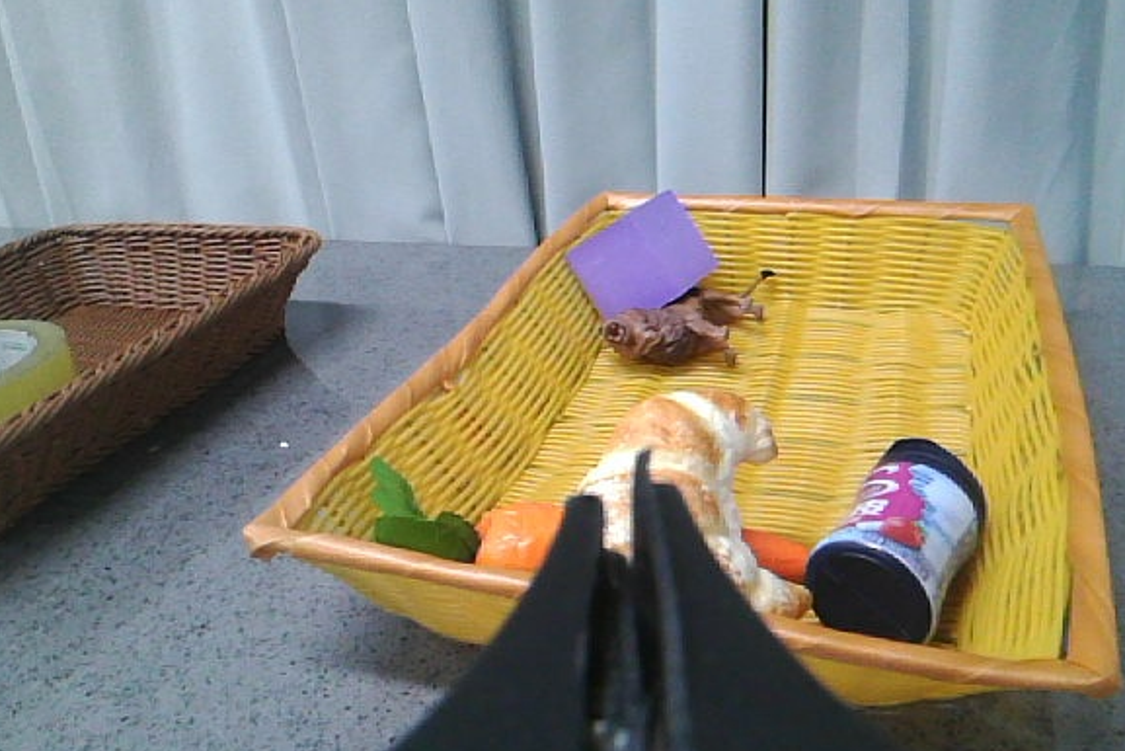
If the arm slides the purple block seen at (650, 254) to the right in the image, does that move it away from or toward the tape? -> away from
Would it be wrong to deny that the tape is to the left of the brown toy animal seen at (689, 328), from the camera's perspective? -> yes
